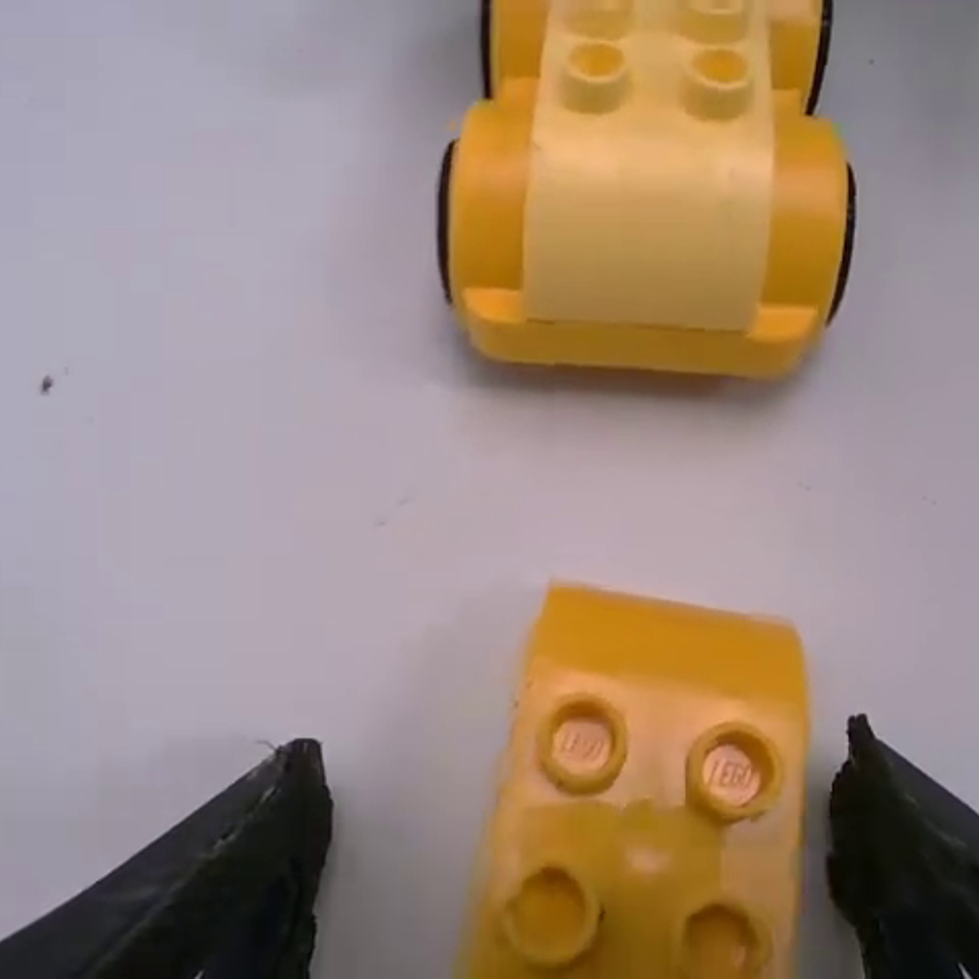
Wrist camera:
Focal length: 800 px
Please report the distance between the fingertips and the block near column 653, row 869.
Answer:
1.9 cm.
